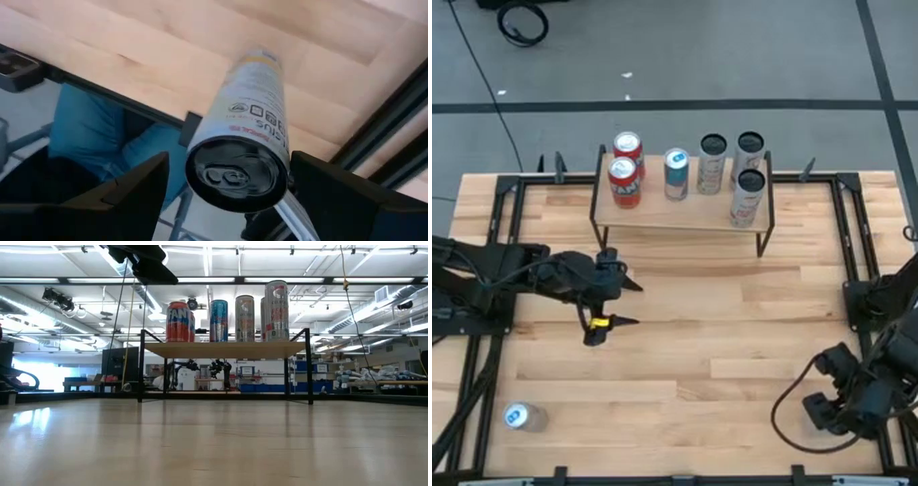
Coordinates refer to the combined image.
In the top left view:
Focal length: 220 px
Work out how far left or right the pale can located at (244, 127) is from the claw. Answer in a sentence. The side-to-side move that centers the gripper on the pale can located at (244, 127) is 0.4 cm to the right.
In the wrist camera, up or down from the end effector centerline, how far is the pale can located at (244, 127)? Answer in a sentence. To bring the jaws onto the pale can located at (244, 127) vertically in the wrist view, the gripper should travel 1.9 cm up.
